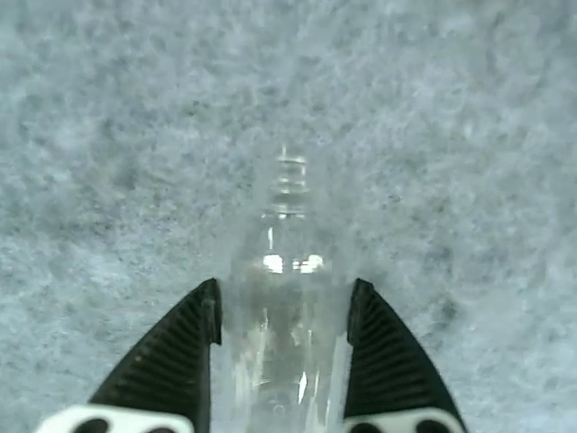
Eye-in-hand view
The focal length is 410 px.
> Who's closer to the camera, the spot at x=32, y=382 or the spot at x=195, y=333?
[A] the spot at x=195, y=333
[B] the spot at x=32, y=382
A
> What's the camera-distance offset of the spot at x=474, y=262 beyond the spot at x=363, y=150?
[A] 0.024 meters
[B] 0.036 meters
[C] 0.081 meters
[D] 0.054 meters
A
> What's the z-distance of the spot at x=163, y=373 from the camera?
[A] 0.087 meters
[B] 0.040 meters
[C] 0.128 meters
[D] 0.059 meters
A
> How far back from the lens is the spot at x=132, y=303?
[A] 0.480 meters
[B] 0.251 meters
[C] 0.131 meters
C
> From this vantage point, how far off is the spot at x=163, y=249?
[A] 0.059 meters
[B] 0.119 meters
B
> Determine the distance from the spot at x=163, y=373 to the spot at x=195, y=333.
0.014 meters
